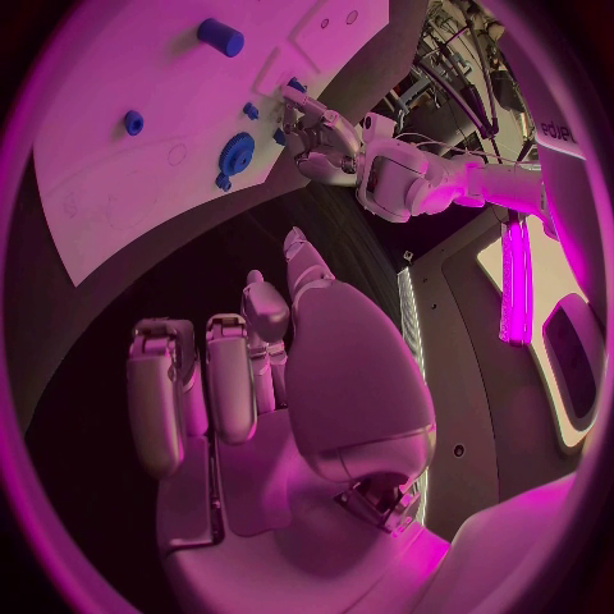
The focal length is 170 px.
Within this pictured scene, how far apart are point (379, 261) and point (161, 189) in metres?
2.408

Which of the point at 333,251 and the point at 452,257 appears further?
the point at 452,257

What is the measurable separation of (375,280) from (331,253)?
31.92 inches

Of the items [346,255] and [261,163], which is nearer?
[261,163]

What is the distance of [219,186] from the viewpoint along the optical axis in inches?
8.94

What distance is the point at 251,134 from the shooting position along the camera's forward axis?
0.671 ft

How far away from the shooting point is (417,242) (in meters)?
2.252

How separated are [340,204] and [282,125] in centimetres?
194.1

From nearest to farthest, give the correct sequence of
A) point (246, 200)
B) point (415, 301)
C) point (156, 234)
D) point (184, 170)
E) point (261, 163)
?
point (184, 170)
point (156, 234)
point (261, 163)
point (246, 200)
point (415, 301)

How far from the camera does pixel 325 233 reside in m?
1.332

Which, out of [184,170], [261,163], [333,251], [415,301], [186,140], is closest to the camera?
[186,140]

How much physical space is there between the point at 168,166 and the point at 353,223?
215.8cm

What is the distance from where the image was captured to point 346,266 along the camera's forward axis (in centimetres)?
137.9

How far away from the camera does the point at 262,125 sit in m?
0.206

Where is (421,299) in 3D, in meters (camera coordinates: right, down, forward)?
(1.494, -0.069, 1.867)

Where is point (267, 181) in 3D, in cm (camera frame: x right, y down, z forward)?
(-8.8, -25.7, 39.0)

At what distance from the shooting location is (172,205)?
0.176 m

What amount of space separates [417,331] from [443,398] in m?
0.716

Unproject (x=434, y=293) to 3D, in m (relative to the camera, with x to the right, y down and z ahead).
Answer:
(1.625, -0.131, 1.763)

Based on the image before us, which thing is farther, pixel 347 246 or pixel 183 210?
pixel 347 246

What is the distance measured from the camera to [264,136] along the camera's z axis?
230mm

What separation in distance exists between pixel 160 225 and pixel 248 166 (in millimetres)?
174

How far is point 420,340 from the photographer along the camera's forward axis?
1573mm
